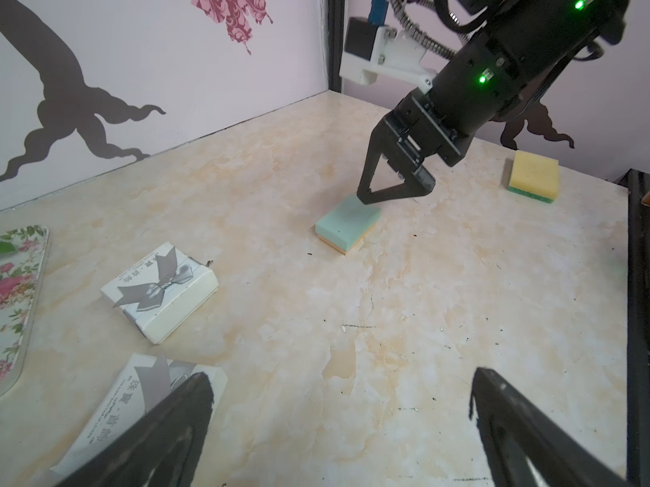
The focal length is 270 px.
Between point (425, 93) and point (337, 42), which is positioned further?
point (337, 42)

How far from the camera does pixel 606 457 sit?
0.685 ft

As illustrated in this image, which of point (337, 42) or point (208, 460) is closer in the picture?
point (208, 460)

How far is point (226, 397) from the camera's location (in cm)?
24.2

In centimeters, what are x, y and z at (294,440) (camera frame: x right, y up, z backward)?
(-2.3, -14.4, -22.1)

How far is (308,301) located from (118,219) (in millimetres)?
296

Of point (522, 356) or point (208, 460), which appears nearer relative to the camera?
point (208, 460)

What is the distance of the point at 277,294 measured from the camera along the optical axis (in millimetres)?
312

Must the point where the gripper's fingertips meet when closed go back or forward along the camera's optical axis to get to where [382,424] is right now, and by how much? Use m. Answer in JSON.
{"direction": "forward", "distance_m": 0.130}

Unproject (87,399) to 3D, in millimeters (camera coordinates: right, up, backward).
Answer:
(-196, -121, -243)

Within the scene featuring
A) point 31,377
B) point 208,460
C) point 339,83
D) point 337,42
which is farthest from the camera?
point 339,83

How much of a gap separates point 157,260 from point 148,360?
0.106 meters

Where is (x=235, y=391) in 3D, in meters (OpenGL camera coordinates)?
(-0.077, -0.120, -0.245)

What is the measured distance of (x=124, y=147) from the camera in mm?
509

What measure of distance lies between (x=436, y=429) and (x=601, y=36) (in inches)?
11.25

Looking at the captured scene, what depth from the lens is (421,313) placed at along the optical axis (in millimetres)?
295

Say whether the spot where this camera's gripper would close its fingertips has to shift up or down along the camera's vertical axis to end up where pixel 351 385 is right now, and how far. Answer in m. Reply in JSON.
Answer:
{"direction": "down", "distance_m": 0.072}

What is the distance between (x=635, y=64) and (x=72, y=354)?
88.7cm

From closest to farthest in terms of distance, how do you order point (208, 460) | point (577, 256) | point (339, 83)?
point (208, 460) < point (577, 256) < point (339, 83)

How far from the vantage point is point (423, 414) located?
0.759ft

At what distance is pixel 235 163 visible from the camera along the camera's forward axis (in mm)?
497

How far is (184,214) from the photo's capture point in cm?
40.2

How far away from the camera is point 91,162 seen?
0.484 m

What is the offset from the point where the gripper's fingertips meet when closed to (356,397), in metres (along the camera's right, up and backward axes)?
(0.023, -0.078, -0.143)

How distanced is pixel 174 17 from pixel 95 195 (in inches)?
12.68

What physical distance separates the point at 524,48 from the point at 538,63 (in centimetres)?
1.4

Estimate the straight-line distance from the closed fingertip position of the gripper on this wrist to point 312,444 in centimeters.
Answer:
15.8
